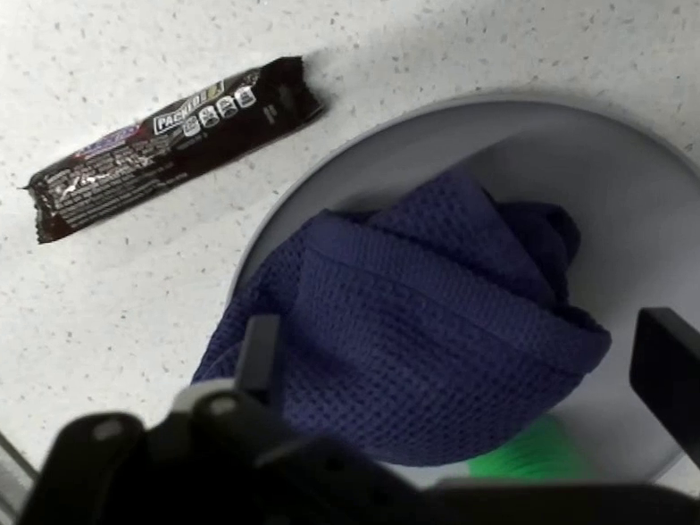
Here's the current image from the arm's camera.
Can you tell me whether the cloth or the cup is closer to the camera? cloth
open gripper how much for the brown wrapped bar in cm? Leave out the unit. 3
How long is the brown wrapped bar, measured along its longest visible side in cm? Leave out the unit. 13
